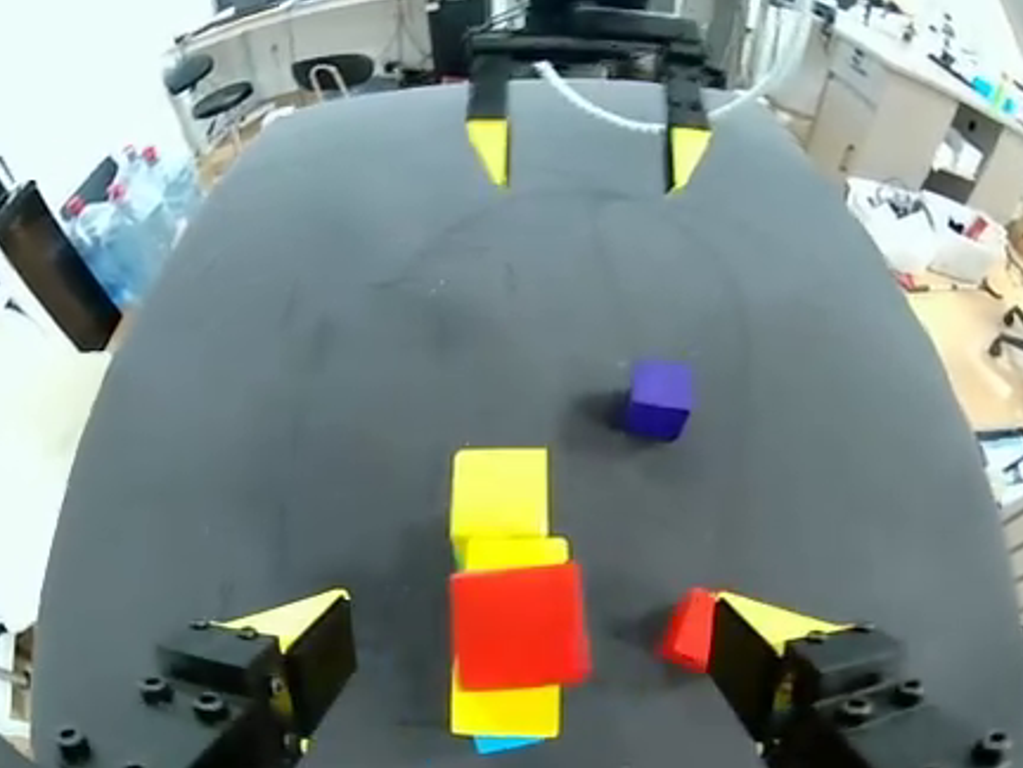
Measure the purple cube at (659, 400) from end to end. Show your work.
True size ≈ 4.1 cm
Edge pixels: (653, 436), (667, 362)
Apparent size = √((667 - 653)² + (436 - 362)²) = 75 px
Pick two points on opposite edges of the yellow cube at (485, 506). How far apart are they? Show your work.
True size ≈ 3.1 cm
Edge pixels: (451, 506), (548, 506)
Apparent size = 548 - 451 = 97 px
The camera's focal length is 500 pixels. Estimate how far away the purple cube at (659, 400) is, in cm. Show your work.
Depth = focal length · true size / apparent size = 500 · 4.1 / 75 = 27.3 cm
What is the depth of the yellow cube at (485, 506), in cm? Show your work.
Depth = focal length · true size / apparent size = 500 · 3.1 / 97 = 16.0 cm
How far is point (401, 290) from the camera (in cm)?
33.7
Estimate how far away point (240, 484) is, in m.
0.259
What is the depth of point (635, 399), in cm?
24.9
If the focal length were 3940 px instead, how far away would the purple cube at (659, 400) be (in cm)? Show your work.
Depth = focal length · true size / apparent size = 3940 · 4.1 / 75 = 215.4 cm
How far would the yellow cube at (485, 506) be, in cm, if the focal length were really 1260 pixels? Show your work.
Depth = focal length · true size / apparent size = 1260 · 3.1 / 97 = 40.3 cm
